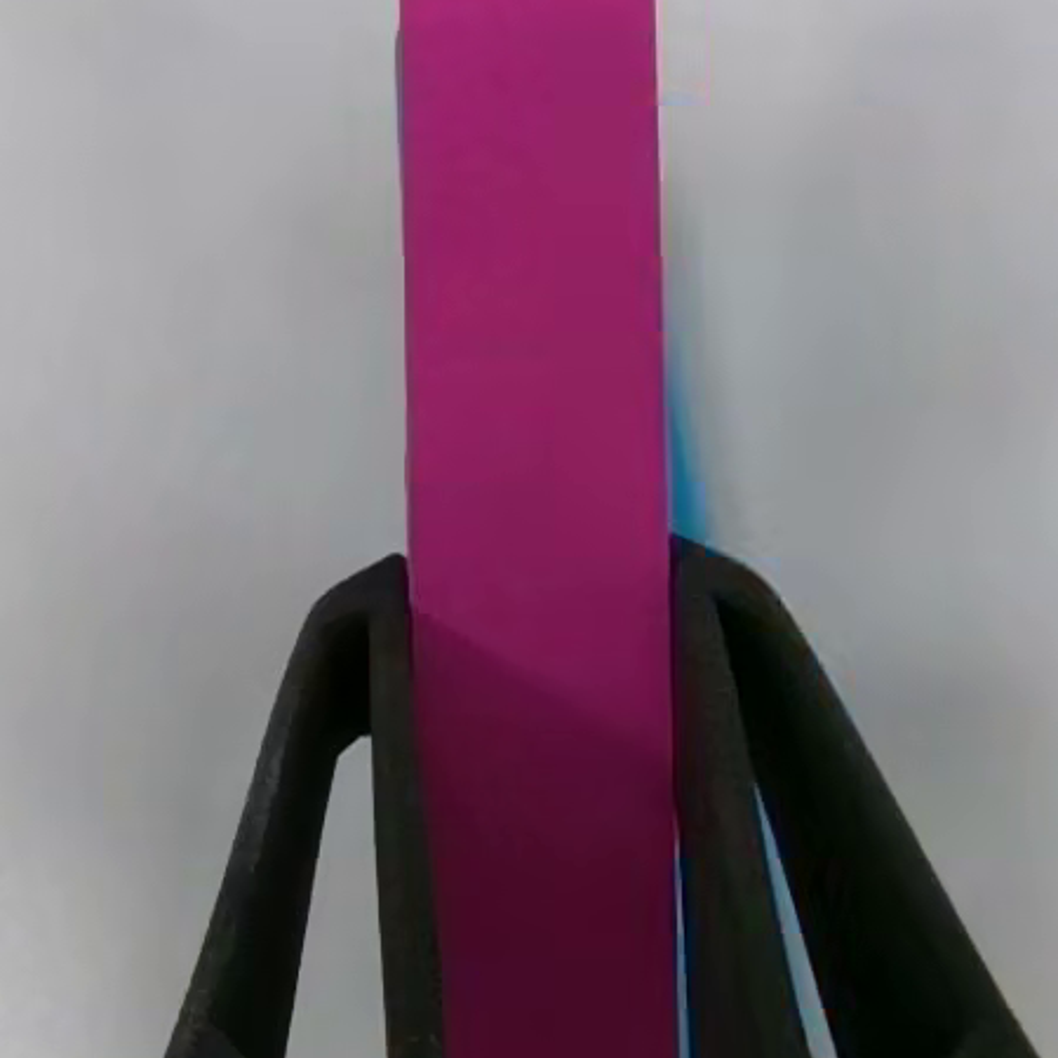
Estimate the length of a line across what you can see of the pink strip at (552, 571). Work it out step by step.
Real size ≈ 2.1 cm
Edges: (407, 575), (670, 569)
Size in the image = √((670 − 407)² + (575 − 569)²) = 263 px
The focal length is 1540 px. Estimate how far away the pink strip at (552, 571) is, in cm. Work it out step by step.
Distance = focal length × real size / size in the image = 1540 × 2.1 / 263 = 12.3 cm
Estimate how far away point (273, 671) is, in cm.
18.6
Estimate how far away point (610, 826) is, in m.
0.125
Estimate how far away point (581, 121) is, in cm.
12.1
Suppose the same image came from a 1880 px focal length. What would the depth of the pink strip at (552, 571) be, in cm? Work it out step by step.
Distance = focal length × real size / size in the image = 1880 × 2.1 / 263 = 15.0 cm
